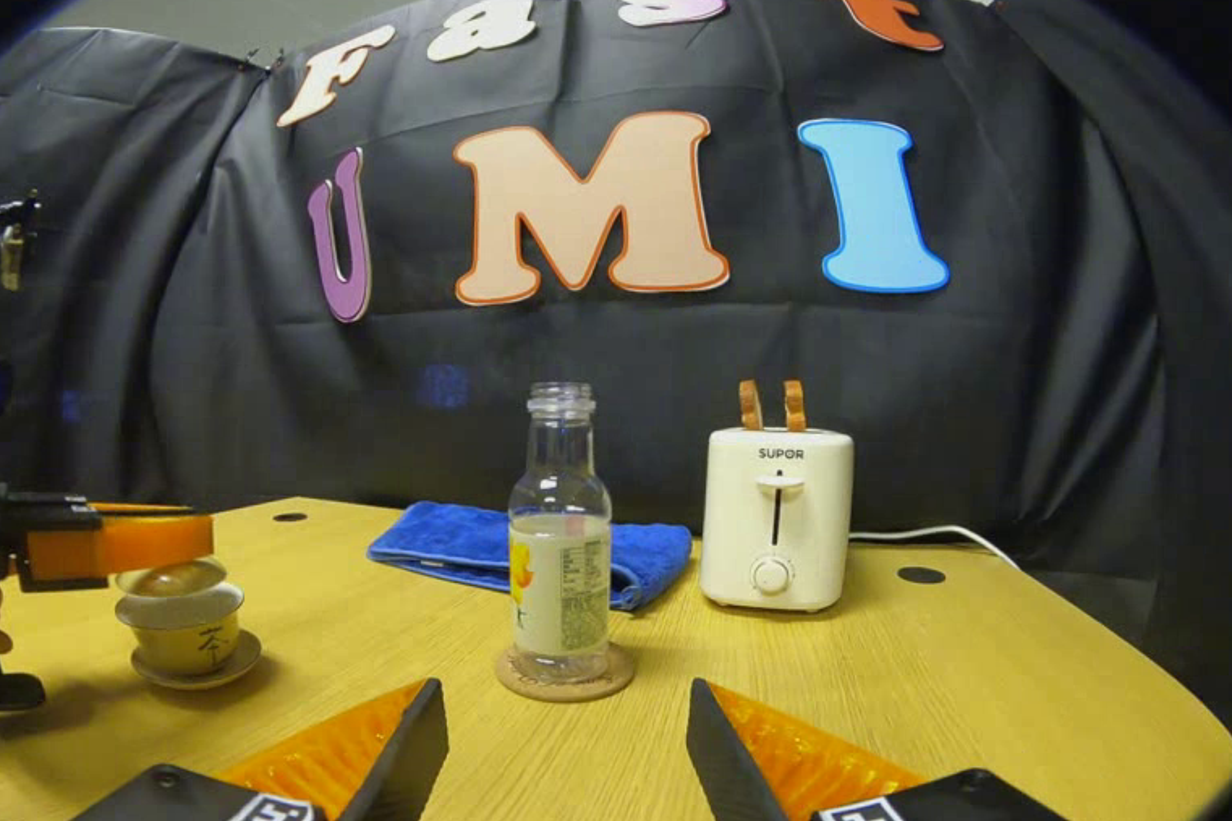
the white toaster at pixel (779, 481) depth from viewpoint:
36.8cm
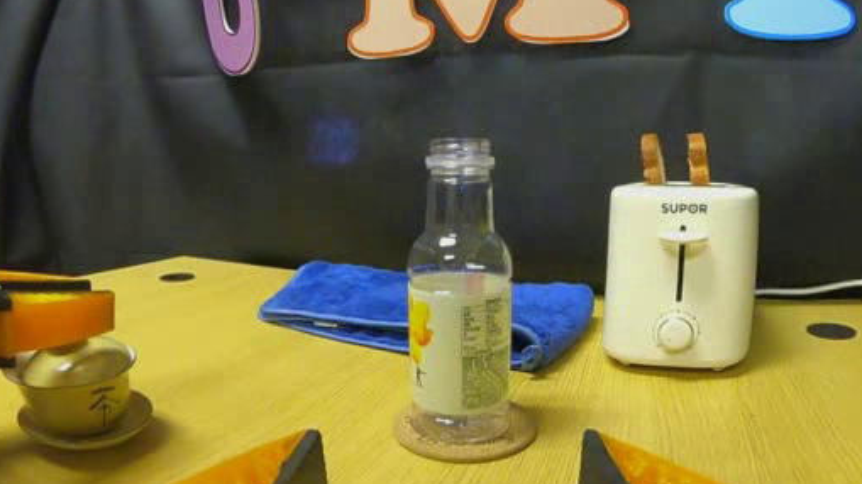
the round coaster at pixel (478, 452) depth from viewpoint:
28.6cm
